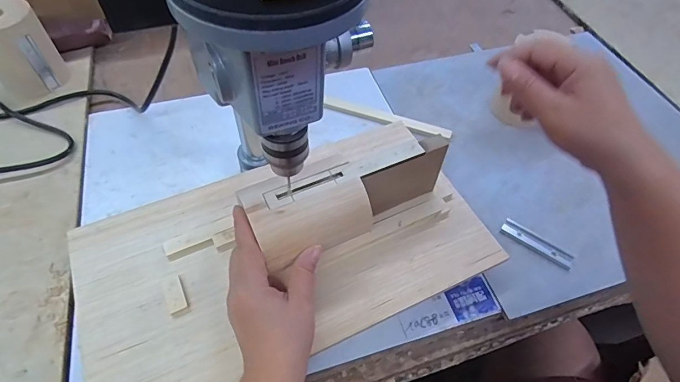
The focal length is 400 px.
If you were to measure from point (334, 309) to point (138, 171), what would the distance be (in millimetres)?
295

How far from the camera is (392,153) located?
1.203 feet

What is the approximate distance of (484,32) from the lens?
2.291 ft

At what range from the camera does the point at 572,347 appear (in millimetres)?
503

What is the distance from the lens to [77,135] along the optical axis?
50.4 centimetres

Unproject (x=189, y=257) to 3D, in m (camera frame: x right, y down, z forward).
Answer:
(-0.143, 0.063, 0.381)

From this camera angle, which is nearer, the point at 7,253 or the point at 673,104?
the point at 7,253

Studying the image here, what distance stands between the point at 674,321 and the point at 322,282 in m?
0.266

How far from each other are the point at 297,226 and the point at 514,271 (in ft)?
0.804

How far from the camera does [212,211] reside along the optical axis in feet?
1.363

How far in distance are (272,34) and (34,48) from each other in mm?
515

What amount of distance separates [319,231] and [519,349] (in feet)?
1.110

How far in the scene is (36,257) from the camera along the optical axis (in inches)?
15.97

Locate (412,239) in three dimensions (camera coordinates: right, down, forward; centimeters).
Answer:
(7.3, 5.0, 40.7)

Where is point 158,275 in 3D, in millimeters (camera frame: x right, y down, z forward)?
(-168, 79, 372)

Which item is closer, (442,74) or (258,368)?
(258,368)

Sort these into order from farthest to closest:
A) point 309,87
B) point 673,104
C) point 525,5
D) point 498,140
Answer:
1. point 525,5
2. point 673,104
3. point 498,140
4. point 309,87

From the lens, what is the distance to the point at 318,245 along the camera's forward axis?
33.5 centimetres

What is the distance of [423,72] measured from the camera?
0.607 meters

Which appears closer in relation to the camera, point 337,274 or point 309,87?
point 309,87

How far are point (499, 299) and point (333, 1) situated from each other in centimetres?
35.0

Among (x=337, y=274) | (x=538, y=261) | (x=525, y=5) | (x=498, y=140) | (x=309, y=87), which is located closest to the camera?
(x=309, y=87)

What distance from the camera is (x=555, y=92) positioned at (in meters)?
0.276
